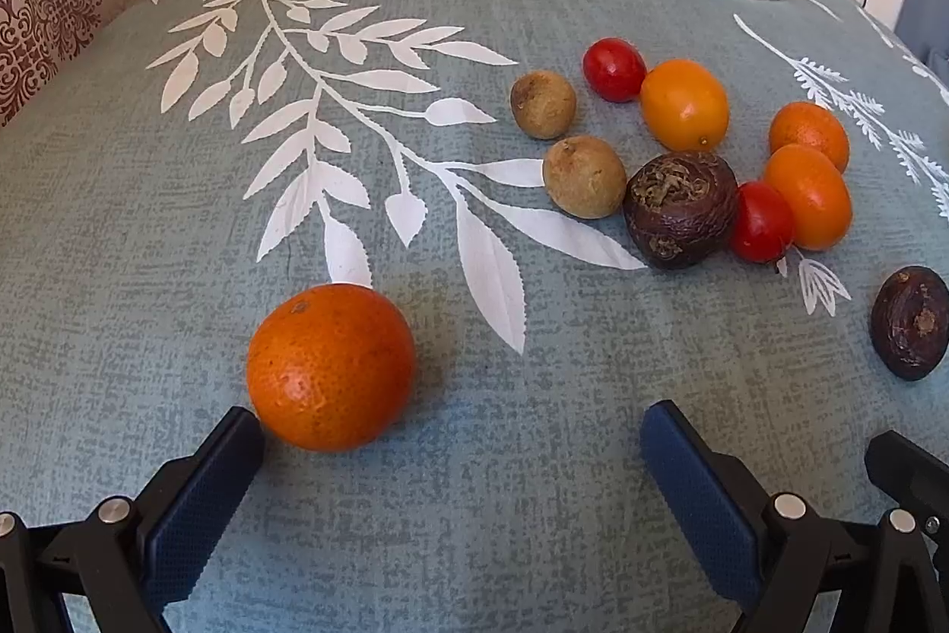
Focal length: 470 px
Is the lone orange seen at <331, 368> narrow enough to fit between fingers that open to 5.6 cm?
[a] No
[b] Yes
b
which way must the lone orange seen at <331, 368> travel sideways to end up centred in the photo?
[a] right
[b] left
a
